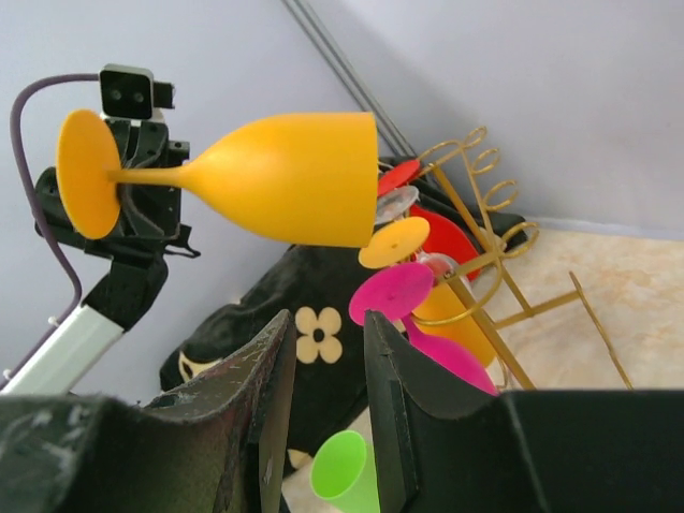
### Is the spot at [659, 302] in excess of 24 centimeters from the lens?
Yes.

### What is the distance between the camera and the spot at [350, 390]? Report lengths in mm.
Approx. 750 millimeters.

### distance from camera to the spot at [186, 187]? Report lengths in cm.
Approx. 25.0 centimeters.

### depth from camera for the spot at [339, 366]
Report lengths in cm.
Approx. 74.3 centimeters.

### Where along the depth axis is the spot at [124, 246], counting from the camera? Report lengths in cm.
Approx. 42.7 centimeters.

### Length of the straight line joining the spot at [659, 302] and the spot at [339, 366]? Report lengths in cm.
Approx. 48.8 centimeters.

